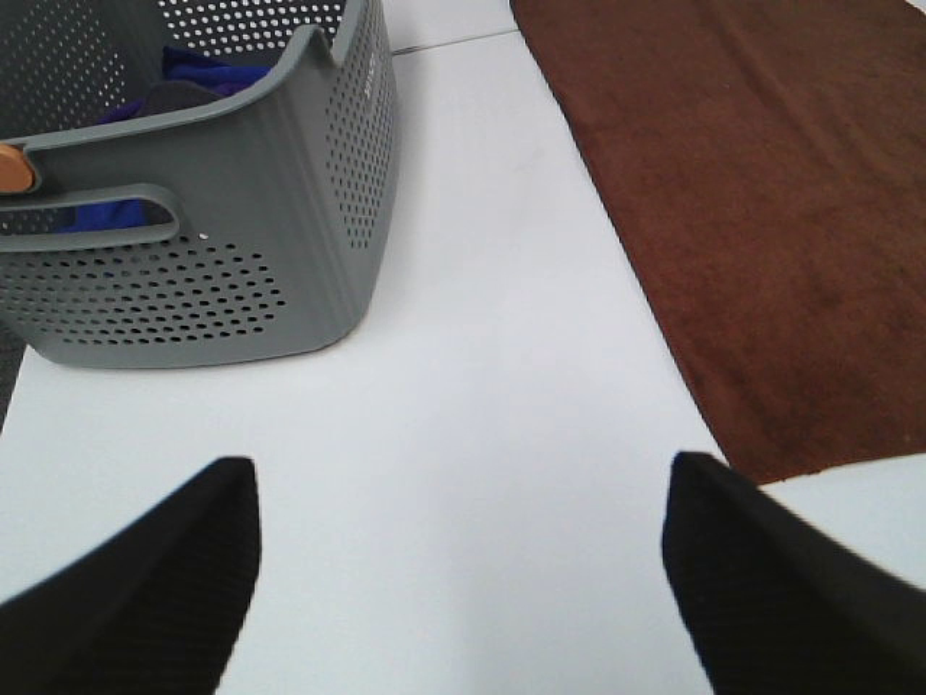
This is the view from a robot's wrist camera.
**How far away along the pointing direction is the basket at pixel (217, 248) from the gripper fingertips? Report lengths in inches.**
8.5 inches

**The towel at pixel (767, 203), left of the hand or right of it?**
right

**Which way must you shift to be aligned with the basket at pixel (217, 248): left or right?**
left

